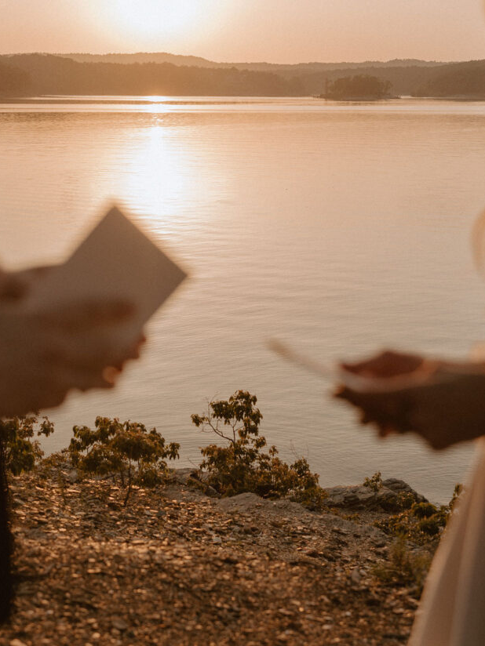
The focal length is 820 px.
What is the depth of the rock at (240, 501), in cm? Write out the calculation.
Endpoints: (219, 508), (261, 497)
Real size ≈ 26.7 cm
Apparent size = √((261 − 219)² + (508 − 497)²) = 43 px
Depth = focal length × real size / apparent size = 820 × 26.7 / 43 = 509.2 cm
